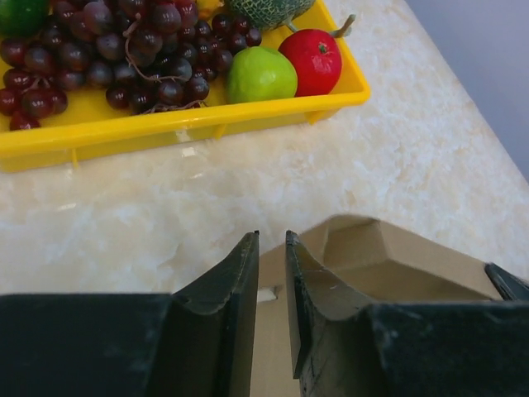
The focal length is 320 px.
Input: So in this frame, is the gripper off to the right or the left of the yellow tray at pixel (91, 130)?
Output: right
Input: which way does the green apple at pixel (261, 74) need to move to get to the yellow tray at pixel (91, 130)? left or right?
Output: left
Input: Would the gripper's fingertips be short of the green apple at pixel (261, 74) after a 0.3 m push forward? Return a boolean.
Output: false
